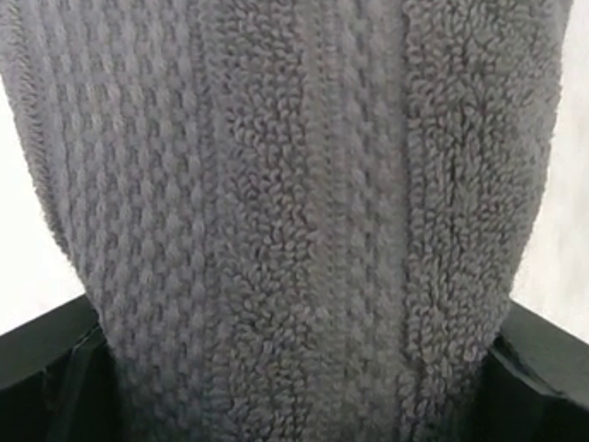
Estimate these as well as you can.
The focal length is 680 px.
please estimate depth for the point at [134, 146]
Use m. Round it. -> Depth: 0.07 metres.
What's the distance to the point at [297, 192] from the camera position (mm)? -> Roughly 73 millimetres.
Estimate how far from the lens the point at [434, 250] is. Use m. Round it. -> Somewhere near 0.08 metres.
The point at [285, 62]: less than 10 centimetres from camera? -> yes
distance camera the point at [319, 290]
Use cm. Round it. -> 8 centimetres, roughly.
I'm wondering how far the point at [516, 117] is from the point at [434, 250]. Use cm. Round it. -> Around 2 centimetres.
